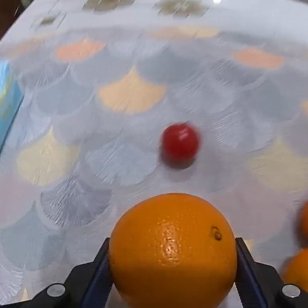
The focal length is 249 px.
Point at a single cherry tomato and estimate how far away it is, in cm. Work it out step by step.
Pixel: (180, 143)
Edges: (160, 145), (200, 146)
Size in the image = sqrt((200 - 160)^2 + (146 - 145)^2) = 40 px
Physical size ≈ 2.8 cm
Depth = focal length * physical size / size in the image = 249 * 2.8 / 40 = 17.4 cm
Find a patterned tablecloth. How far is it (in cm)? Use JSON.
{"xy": [132, 94], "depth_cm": 20.7}
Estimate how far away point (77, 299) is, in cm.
7.1
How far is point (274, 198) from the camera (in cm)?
17.7
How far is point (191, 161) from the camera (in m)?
0.186
